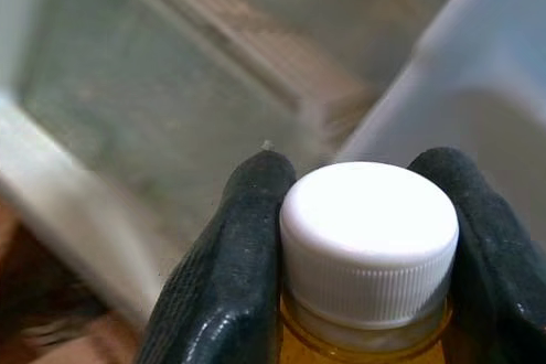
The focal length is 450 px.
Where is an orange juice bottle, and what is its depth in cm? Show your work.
Location: (368, 228)
Endpoints: (284, 289), (446, 290)
Size in the image = √((446 − 284)² + (290 − 289)²) = 162 px
Physical size ≈ 2.4 cm
Depth = focal length × physical size ÷ size in the image = 450 × 2.4 ÷ 162 = 6.7 cm
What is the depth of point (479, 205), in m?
0.072
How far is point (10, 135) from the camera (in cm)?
49.3
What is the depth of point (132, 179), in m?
0.508
